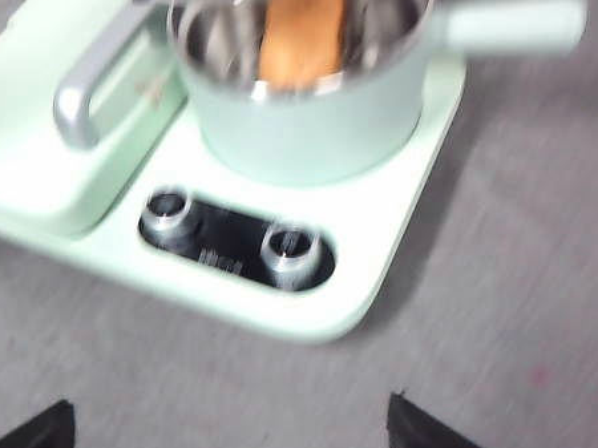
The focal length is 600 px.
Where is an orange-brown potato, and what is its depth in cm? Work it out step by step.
Location: (303, 31)
Edge pixels: (265, 30), (342, 36)
Apparent span = sqrt((342 - 265)^2 + (36 - 30)^2) = 77 px
Physical span: about 4.5 cm
Depth = focal length * physical span / apparent span = 600 * 4.5 / 77 = 35.1 cm
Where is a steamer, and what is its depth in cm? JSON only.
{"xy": [306, 130], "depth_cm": 34.0}
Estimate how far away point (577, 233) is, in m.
0.394
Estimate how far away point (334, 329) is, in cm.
34.2
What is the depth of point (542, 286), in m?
0.380
